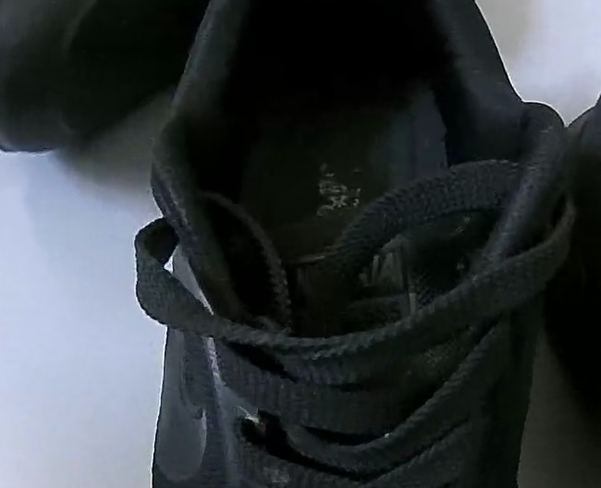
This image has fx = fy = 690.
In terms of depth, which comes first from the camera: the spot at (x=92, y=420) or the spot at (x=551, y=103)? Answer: Should be the spot at (x=92, y=420).
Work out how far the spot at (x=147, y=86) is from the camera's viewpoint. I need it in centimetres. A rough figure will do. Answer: About 24 centimeters.
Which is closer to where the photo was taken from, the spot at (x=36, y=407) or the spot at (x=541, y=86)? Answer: the spot at (x=36, y=407)
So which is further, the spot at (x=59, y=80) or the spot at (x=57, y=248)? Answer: That's the spot at (x=57, y=248).
